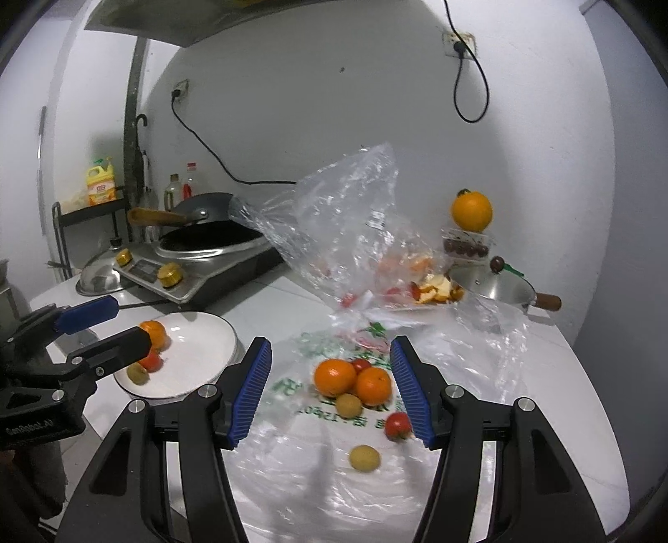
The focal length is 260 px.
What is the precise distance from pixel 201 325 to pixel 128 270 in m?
0.247

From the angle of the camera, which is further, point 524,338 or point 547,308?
point 547,308

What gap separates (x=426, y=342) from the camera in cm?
29.8

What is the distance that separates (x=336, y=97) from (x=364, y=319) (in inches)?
24.04

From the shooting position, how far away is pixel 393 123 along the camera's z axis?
1.900 feet

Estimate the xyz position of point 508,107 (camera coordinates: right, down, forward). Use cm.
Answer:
(47.3, -43.7, 44.9)

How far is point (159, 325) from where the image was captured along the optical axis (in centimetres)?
29.2

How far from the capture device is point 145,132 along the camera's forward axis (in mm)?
838

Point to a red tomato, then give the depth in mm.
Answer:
(397,423), 198 mm

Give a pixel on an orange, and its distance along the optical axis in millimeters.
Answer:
(471, 211), 477 millimeters

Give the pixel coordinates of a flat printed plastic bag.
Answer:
(301, 472)

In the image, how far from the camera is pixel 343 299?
1.387 ft

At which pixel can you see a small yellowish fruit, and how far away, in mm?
(138, 374), 224 mm

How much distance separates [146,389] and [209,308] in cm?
21.2

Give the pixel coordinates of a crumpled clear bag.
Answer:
(346,233)

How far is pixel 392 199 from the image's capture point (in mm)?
428

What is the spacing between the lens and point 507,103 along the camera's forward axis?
0.445m

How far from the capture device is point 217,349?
1.003ft

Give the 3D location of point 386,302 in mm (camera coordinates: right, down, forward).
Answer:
(76, 39, 335)

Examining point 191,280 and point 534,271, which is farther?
point 534,271

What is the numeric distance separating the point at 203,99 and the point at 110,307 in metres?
0.927

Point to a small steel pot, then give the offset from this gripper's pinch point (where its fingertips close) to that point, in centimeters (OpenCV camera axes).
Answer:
[493,287], offset (27.3, -1.1, 24.0)

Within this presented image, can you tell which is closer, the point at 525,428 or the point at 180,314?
the point at 525,428
